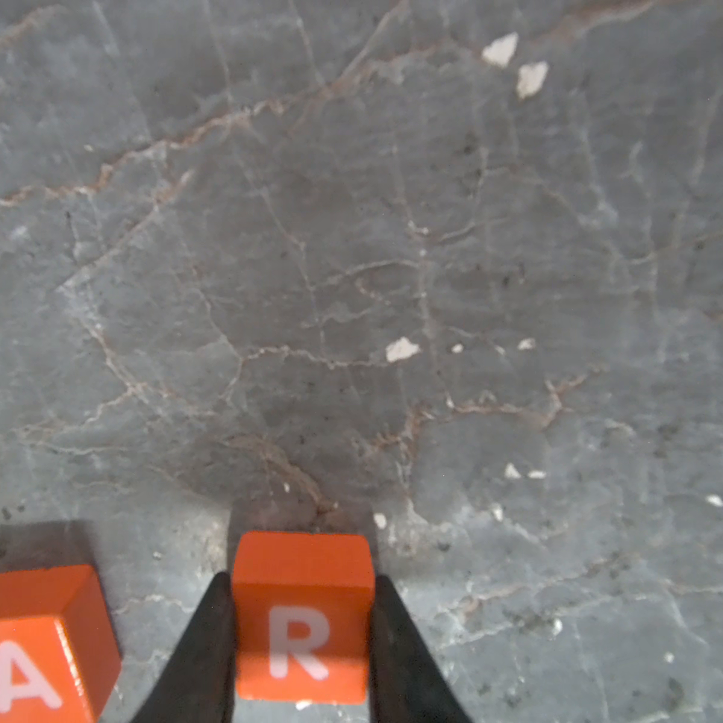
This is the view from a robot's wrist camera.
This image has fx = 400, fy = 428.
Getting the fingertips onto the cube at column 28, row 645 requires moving 0.06 m left, 0.00 m down and 0.01 m back.
